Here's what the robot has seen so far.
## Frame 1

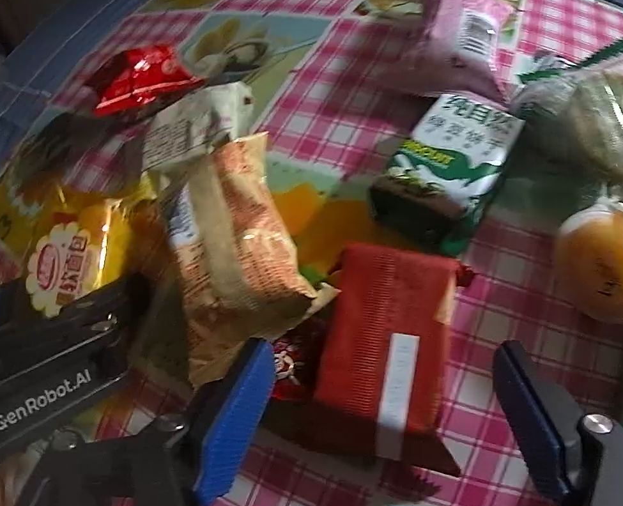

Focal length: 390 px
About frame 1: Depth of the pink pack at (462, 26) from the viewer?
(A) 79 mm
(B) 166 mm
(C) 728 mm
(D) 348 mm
B
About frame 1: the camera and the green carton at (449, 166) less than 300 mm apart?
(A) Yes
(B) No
A
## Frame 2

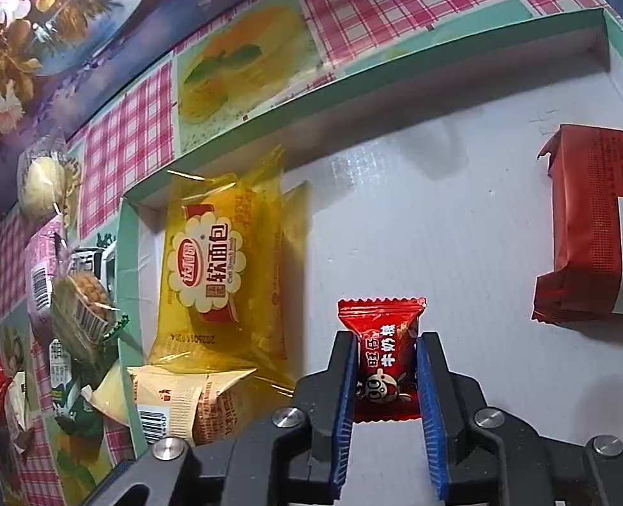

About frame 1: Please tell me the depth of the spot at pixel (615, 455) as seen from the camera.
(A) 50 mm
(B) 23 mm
A
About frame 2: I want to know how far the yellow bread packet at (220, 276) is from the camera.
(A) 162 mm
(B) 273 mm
A
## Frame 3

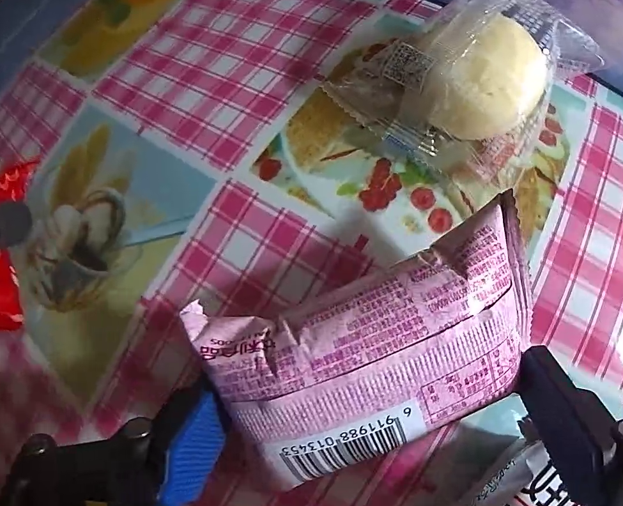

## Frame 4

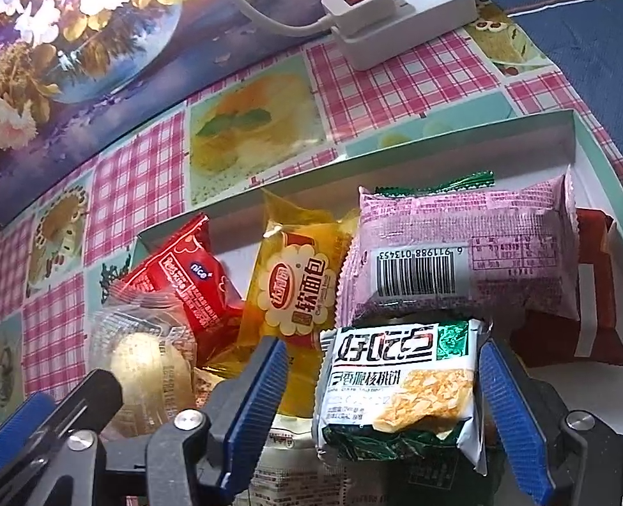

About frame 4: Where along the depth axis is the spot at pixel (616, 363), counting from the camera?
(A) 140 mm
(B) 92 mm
A
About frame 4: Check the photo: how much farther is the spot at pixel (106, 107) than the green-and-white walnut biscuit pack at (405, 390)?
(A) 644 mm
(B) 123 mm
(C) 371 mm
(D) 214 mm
D
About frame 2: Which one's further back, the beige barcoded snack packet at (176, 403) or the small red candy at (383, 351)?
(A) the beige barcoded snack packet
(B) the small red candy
A
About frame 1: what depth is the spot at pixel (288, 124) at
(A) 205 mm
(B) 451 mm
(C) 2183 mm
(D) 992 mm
A
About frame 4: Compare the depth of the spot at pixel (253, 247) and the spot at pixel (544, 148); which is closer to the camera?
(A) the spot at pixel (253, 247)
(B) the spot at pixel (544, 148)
B
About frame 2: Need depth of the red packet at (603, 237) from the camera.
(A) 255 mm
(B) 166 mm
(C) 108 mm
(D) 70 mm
C
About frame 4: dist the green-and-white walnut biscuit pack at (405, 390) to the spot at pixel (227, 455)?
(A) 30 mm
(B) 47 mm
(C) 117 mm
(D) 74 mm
D
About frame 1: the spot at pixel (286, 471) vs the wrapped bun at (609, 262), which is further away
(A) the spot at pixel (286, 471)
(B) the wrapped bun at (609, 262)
A
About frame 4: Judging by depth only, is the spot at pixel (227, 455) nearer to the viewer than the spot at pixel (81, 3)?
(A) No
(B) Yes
B
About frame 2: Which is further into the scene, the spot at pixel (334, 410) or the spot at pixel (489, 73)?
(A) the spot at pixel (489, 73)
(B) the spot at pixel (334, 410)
A
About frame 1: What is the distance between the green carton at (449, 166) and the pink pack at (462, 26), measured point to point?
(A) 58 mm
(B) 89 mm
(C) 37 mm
B
